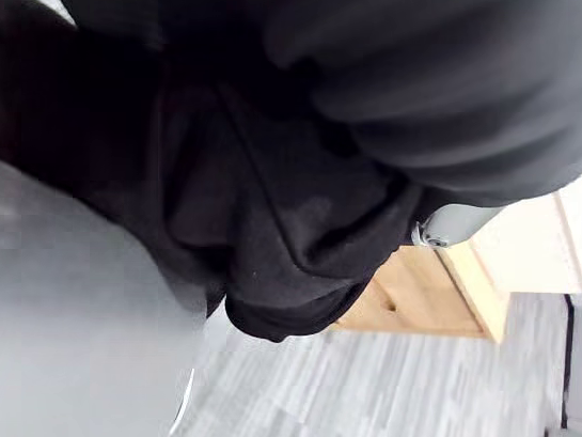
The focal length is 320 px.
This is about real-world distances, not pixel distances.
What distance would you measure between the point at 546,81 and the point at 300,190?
46mm

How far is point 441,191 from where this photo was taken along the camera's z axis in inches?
3.11

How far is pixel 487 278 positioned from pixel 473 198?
2.250ft

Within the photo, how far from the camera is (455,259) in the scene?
1.846 feet

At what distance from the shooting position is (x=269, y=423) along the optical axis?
76.1 cm

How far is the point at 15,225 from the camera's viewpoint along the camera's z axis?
90 mm

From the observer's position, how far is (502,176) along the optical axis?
6.1 cm

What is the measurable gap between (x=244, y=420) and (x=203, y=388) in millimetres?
138

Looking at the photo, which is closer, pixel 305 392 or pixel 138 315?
pixel 138 315

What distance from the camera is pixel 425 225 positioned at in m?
0.091

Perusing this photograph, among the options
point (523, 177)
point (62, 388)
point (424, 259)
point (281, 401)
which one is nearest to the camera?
point (523, 177)

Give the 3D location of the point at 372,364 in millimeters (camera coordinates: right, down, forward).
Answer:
(256, 467, 980)

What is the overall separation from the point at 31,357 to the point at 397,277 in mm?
670

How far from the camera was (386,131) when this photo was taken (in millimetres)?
62

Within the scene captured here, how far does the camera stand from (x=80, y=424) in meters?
0.088

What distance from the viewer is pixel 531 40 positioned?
0.142 feet

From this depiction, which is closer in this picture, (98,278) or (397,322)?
(98,278)

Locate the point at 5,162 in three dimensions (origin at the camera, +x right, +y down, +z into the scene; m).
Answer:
(-0.086, -0.016, 0.101)

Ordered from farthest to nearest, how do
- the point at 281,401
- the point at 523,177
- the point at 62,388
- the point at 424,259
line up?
the point at 281,401 > the point at 424,259 > the point at 62,388 > the point at 523,177

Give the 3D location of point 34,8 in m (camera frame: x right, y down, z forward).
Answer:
(-0.075, -0.061, 0.100)

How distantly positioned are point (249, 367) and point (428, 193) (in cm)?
77.5

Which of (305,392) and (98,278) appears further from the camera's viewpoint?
(305,392)

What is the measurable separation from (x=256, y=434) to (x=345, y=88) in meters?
0.875
